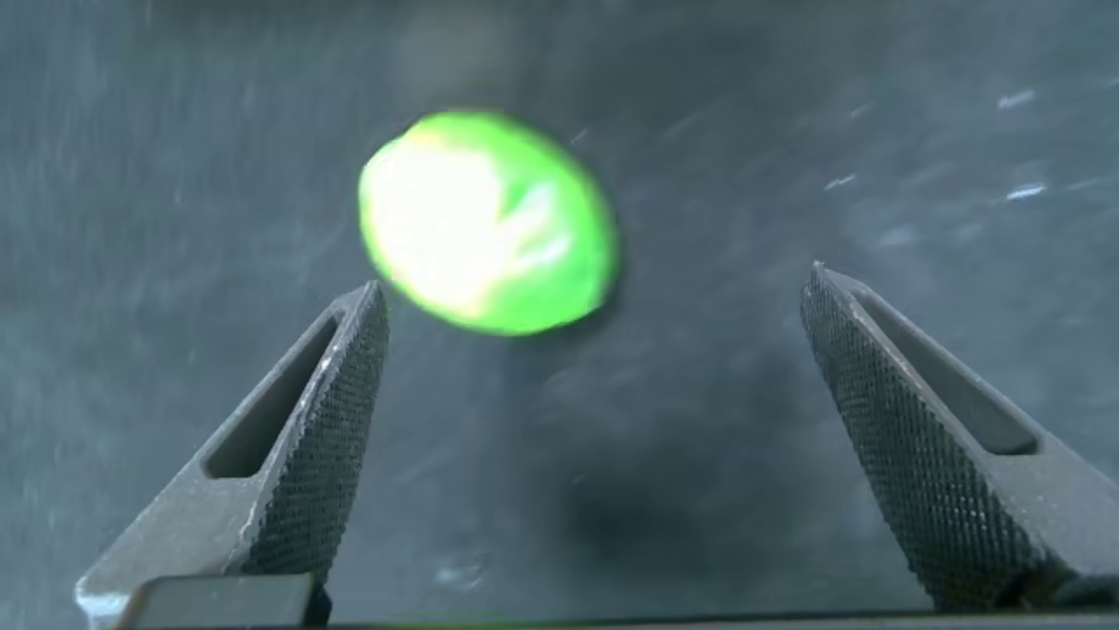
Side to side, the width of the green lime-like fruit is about 9 centimetres.
